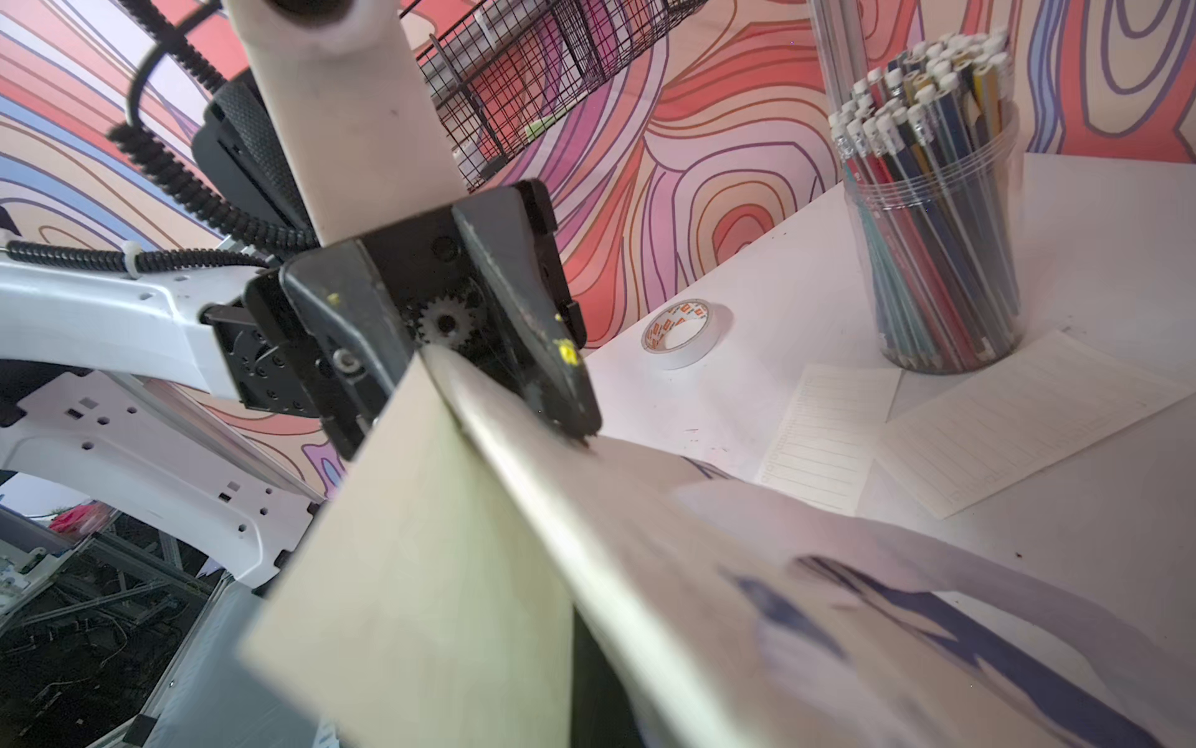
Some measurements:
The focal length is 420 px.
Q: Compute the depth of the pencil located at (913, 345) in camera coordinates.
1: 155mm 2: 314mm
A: 2: 314mm
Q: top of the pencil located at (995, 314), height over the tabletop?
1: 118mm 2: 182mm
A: 2: 182mm
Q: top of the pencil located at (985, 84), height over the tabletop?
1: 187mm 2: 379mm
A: 1: 187mm
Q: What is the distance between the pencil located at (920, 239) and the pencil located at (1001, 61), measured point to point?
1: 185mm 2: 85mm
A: 2: 85mm
